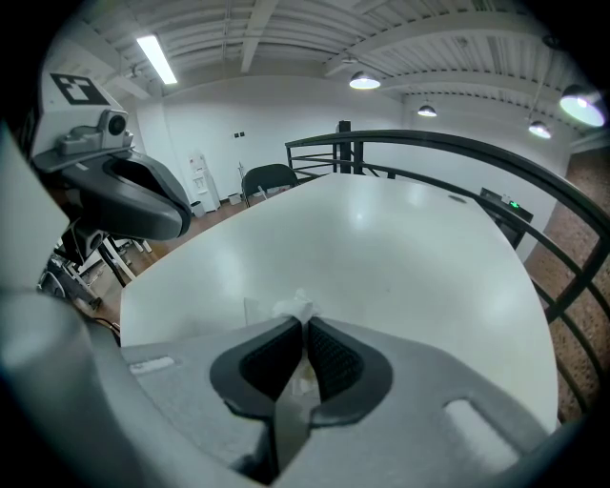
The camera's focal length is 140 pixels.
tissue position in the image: (x=293, y=308)
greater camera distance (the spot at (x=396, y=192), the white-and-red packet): can't see any white-and-red packet
